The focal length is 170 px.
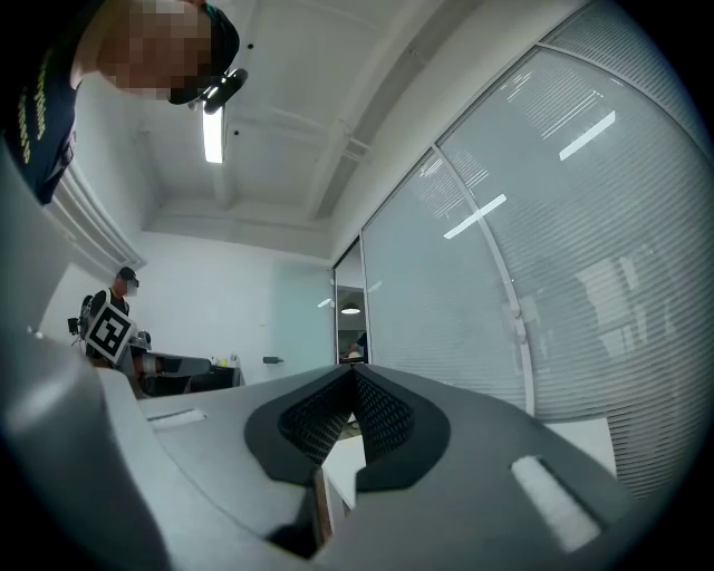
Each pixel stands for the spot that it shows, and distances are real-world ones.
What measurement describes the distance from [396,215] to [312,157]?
171.6 cm

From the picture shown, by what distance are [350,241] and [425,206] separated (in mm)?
1148

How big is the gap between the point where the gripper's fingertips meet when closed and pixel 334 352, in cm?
227.0

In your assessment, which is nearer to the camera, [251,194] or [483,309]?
[483,309]

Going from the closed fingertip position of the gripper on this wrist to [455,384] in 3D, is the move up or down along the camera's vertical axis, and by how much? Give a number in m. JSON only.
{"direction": "down", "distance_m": 0.461}

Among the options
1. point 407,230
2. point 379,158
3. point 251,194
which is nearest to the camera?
point 407,230

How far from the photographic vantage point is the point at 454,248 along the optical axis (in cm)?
83.3

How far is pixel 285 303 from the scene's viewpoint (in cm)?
209.8

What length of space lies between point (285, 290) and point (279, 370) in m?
1.02

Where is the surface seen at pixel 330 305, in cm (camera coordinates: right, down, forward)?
(-36.6, 34.0, 240.0)

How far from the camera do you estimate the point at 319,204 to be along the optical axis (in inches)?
105.35

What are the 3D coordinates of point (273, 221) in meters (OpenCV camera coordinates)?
(-1.388, -1.016, 2.595)

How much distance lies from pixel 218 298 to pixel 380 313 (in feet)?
6.38

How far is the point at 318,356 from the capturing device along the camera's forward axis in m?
2.05

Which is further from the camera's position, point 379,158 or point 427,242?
point 379,158

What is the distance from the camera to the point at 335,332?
227.2cm

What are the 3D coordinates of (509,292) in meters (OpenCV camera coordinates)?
(0.632, 0.047, 0.554)

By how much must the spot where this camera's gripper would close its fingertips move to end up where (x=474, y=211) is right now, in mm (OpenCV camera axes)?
(617, -415, 621)

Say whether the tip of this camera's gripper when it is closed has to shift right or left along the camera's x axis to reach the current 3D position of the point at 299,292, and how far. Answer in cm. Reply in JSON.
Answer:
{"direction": "left", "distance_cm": 77.0}

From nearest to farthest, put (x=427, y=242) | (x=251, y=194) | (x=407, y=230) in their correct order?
(x=427, y=242)
(x=407, y=230)
(x=251, y=194)

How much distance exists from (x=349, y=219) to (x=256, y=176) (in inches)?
65.57

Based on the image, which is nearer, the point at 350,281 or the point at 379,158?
the point at 379,158

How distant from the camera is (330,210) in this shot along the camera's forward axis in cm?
299.6

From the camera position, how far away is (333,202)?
283.5 centimetres

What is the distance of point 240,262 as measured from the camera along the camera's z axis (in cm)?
201.1

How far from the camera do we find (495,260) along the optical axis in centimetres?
62.5

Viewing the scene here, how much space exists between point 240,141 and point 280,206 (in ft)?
4.24
